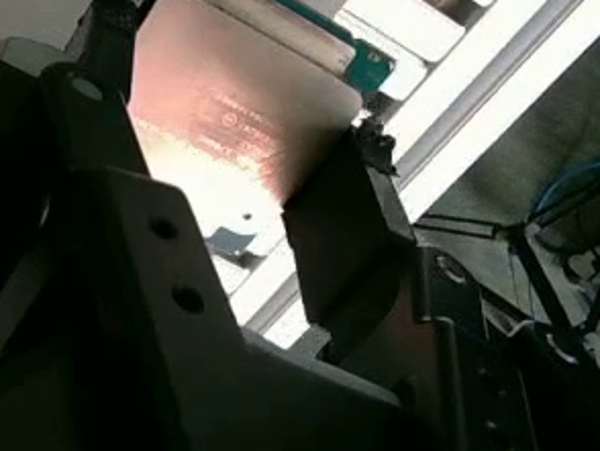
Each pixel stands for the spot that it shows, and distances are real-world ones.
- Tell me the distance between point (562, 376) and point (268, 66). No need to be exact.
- 7 centimetres
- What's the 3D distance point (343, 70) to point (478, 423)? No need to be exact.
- 7 centimetres
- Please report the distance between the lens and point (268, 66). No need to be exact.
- 14 centimetres
